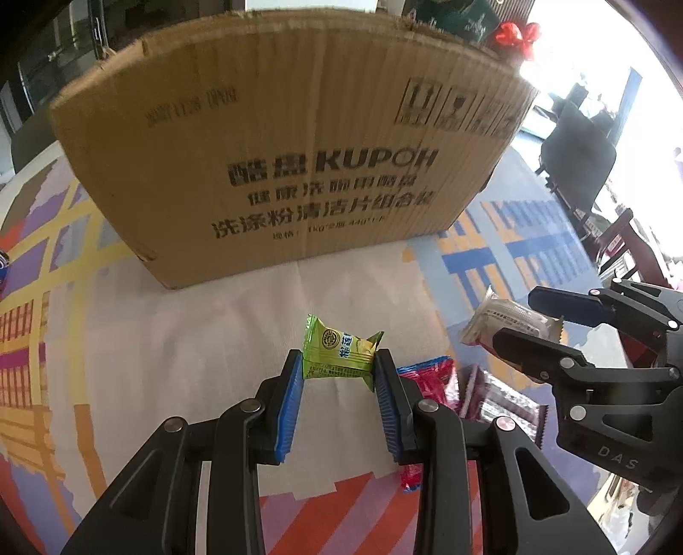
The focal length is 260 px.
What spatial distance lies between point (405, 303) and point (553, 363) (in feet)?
0.36

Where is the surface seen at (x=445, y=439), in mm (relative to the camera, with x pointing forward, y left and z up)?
(60, -30, -41)

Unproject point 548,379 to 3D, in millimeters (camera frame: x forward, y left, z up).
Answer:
(85, -95, -40)

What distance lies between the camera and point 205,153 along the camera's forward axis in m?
0.08

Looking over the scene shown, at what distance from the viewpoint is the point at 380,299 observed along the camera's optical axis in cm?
18.0

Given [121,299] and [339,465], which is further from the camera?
[121,299]

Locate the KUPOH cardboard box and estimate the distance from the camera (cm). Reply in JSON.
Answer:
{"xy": [278, 150], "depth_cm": 9.1}

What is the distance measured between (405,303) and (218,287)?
0.13m

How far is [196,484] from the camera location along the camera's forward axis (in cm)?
5.4

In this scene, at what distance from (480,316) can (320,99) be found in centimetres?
13.7

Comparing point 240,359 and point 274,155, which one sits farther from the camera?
point 240,359

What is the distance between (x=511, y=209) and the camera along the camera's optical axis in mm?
248

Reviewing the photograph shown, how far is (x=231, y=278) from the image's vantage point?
0.17 meters

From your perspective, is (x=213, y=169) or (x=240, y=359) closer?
(x=213, y=169)

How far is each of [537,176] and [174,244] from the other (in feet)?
1.54

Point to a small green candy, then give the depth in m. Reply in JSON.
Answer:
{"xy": [342, 354], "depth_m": 0.116}

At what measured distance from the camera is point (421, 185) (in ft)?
0.46

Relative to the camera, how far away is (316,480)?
0.13 metres

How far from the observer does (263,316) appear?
0.540 feet
